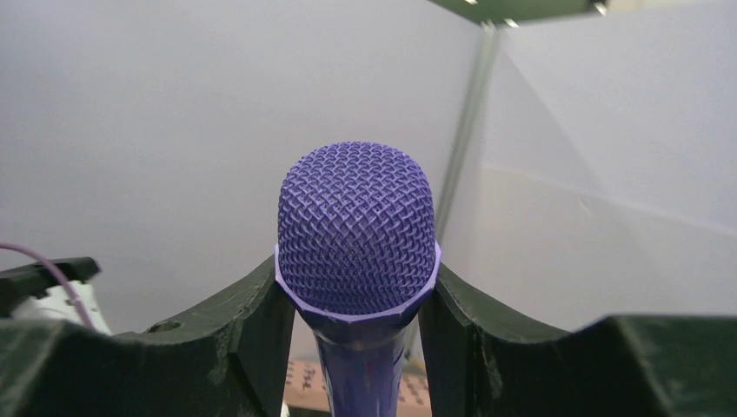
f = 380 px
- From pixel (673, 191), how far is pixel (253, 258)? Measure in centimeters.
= 80.5
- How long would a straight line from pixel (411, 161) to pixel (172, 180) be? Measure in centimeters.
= 70.5
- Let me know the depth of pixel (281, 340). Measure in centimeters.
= 11.0
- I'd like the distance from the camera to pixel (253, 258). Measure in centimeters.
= 83.8
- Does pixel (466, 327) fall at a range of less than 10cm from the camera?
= Yep
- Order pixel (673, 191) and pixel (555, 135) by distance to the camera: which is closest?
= pixel (673, 191)
